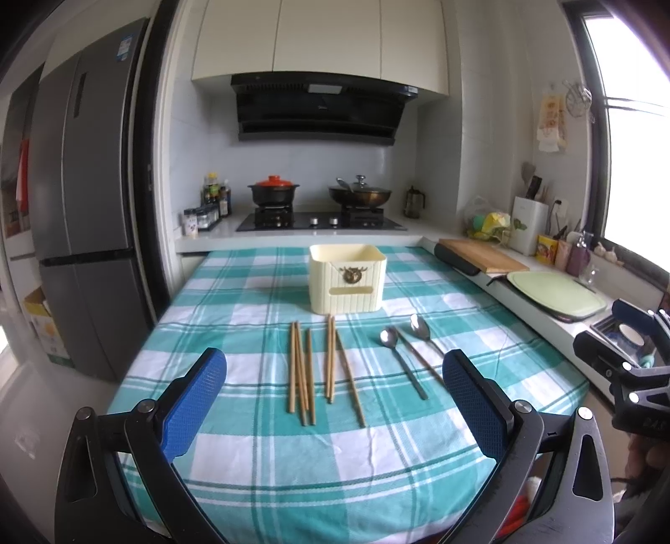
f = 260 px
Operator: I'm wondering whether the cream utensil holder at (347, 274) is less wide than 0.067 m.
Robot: no
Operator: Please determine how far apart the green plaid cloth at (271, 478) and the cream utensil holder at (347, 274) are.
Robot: approx. 40.5 cm
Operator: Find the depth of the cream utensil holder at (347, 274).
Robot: approx. 53.5 cm
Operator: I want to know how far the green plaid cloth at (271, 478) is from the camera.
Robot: approx. 22.1 cm
